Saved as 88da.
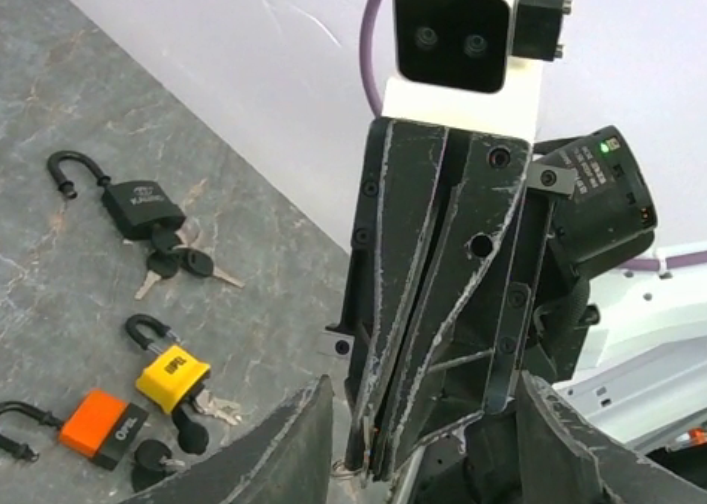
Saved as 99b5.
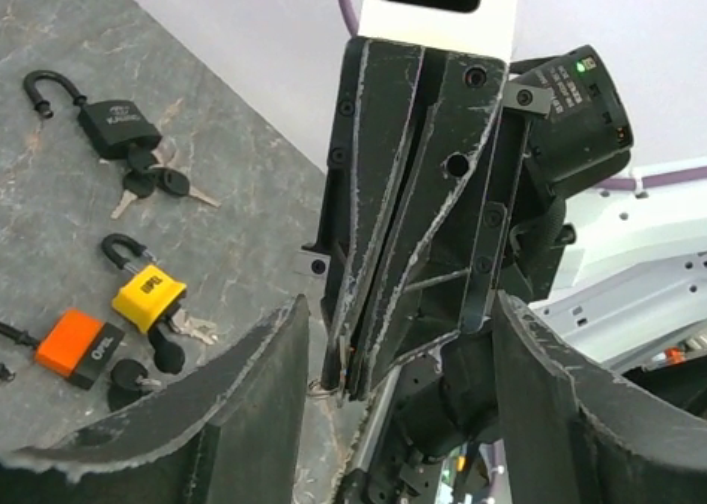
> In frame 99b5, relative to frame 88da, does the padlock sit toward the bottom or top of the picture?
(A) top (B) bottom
A
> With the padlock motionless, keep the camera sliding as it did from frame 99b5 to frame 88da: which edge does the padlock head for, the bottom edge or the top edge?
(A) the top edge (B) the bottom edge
B
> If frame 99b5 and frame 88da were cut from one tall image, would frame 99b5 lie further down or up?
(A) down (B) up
A
